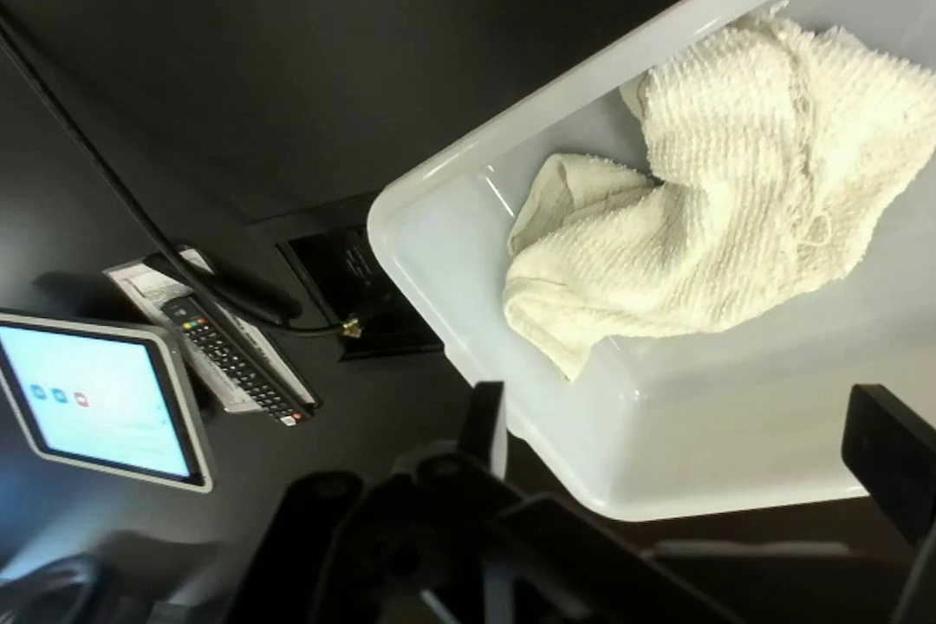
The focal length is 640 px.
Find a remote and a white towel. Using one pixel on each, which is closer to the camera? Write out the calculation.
Remote: at (235, 360), depth: about 57.6 cm
White towel: at (728, 191), depth: about 28.6 cm
Compare the depths: 28.6 < 57.6
Answer: white towel
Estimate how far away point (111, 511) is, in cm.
98.3
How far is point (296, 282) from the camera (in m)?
0.516
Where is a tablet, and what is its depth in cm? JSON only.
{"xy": [96, 399], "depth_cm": 64.9}
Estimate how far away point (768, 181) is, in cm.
28.3
